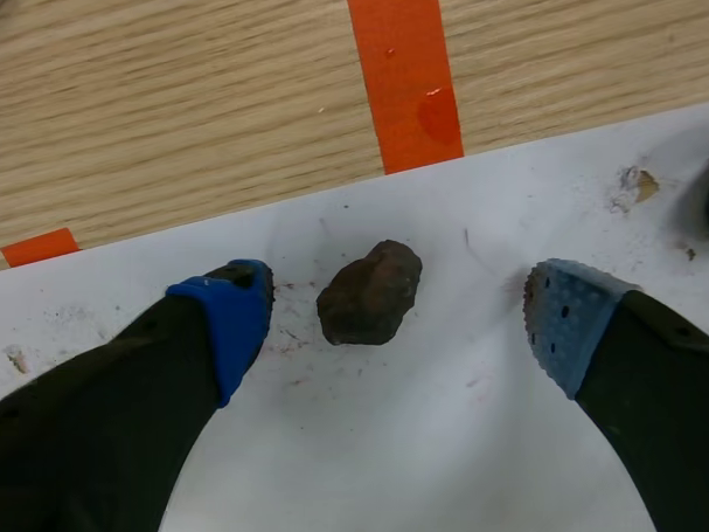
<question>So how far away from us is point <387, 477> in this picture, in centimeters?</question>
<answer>14.1 cm</answer>
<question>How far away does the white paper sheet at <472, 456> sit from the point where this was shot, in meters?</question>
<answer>0.138 m</answer>
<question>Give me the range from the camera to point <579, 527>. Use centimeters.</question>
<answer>14.6 cm</answer>
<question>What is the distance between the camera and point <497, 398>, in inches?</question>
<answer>5.2 in</answer>
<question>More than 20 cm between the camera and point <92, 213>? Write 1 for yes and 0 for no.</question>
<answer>0</answer>
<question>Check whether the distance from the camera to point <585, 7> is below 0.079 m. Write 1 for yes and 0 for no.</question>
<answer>0</answer>
